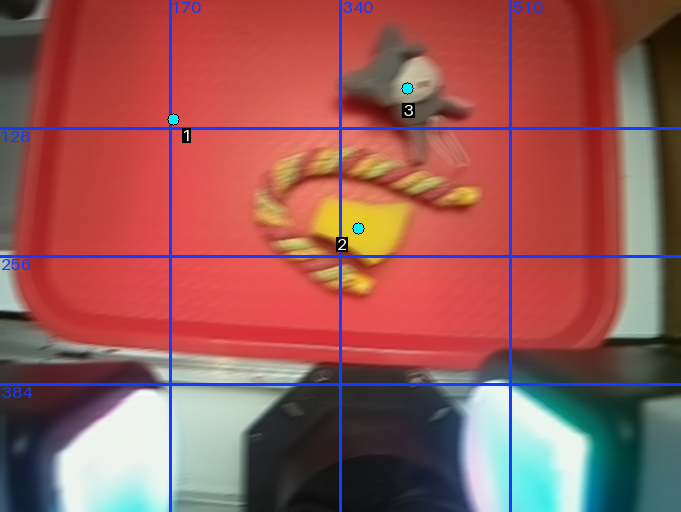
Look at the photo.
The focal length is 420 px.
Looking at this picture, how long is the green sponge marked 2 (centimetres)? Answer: 6.0
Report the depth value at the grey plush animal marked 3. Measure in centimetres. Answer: 27.0
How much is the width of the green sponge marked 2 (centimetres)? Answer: 3.6
